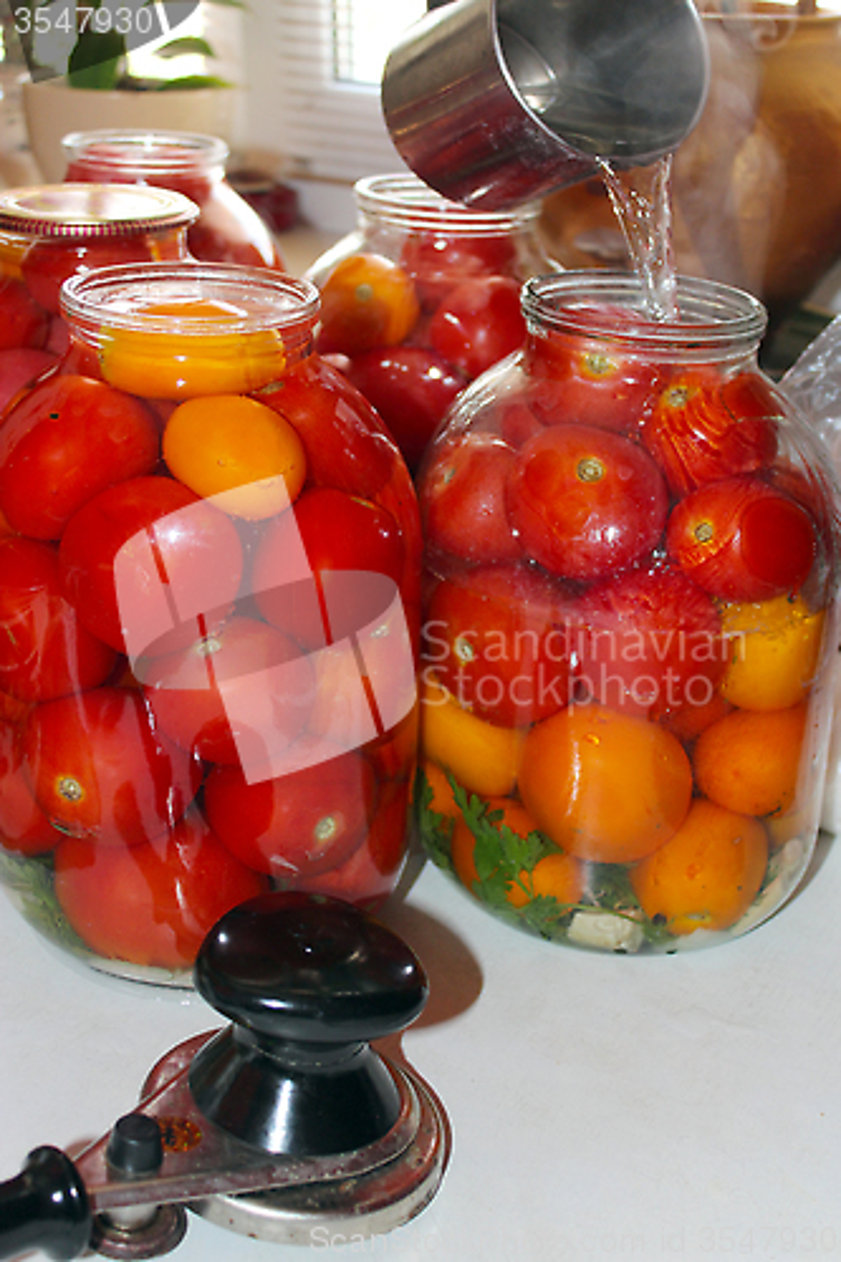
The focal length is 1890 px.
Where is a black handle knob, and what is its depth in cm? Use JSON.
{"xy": [304, 1023], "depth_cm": 55.9}
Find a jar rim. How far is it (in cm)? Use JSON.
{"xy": [185, 286], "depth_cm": 67.0}
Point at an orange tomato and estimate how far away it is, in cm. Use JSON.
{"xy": [190, 352], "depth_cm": 61.3}
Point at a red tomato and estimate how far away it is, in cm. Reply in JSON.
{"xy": [152, 894], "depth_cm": 63.8}
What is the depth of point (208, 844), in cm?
63.8
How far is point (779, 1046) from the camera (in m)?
0.67
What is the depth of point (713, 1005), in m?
0.68
